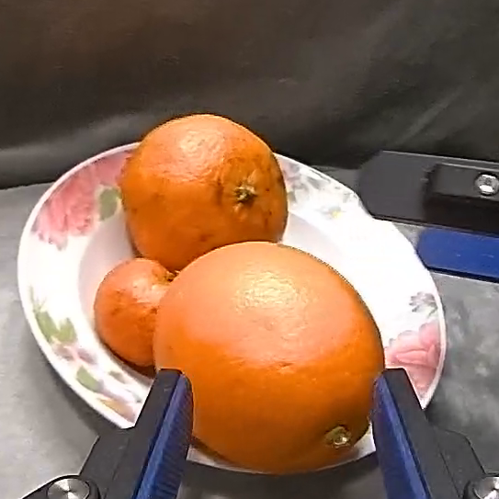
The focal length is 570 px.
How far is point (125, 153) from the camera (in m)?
0.261
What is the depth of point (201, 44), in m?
0.275
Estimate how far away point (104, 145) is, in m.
0.290
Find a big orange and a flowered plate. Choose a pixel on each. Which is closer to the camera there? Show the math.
Big orange: pixel (277, 343), depth ~ 14.2 cm
Flowered plate: pixel (73, 239), depth ~ 22.3 cm
Depths: 14.2 < 22.3
Answer: big orange
